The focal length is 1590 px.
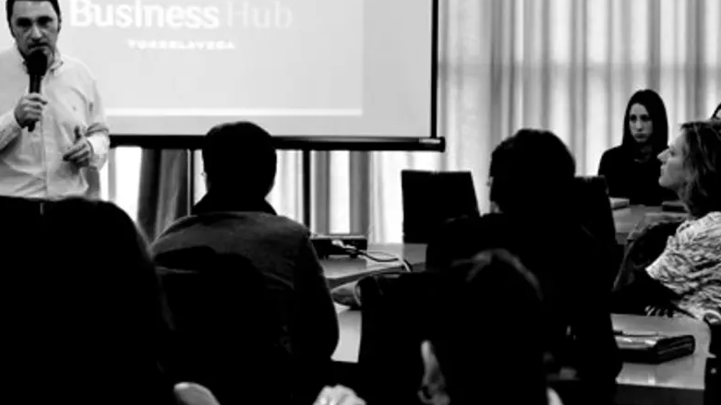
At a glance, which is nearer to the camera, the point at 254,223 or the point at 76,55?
the point at 254,223

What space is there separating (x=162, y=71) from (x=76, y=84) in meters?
1.68

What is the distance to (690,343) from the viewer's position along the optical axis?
353 cm

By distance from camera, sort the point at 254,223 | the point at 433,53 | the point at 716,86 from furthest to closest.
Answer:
the point at 716,86, the point at 433,53, the point at 254,223

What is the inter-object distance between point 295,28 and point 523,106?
1961 millimetres

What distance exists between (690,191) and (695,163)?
83mm

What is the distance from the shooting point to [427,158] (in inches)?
345

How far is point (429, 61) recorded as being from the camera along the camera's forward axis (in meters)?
6.97

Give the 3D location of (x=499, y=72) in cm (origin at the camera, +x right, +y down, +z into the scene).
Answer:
(76, -71, 868)

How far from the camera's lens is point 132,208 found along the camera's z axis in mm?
8991

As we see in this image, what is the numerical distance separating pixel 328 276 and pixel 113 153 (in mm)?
4304

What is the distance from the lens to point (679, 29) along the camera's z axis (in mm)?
8374

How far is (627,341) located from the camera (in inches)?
136

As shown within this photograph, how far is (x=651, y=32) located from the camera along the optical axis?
8.40 metres

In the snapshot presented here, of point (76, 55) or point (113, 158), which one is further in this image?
point (113, 158)

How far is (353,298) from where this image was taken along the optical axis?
170 inches

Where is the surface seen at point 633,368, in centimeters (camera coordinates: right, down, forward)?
(58, 35, 335)

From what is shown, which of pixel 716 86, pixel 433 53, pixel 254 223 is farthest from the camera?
pixel 716 86

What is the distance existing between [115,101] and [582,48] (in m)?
2.67

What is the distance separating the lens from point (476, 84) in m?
8.70

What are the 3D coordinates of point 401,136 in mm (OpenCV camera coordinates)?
(179, -288, 7013)

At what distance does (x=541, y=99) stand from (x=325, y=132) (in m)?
1.92

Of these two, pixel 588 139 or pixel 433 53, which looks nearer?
pixel 433 53
